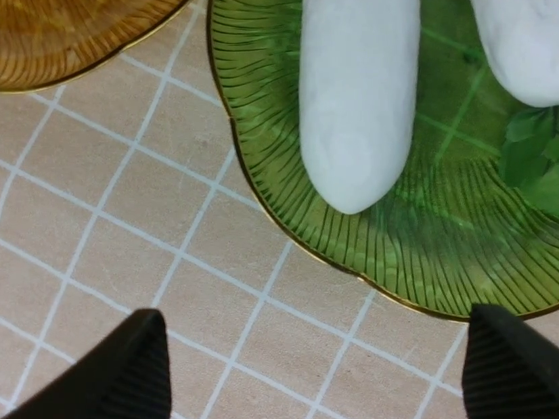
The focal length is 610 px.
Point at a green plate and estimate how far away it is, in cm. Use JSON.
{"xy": [453, 248], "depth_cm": 30.7}
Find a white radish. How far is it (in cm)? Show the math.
Location: (360, 7)
Endpoints: (300, 72), (416, 78)
Apparent size = √((416 - 300)² + (78 - 72)²) = 116 px
True size ≈ 5.2 cm
Distance = focal length × true size / apparent size = 610 × 5.2 / 116 = 27.3 cm
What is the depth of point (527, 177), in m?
0.288
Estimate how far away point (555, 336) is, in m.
0.311
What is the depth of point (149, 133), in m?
0.322
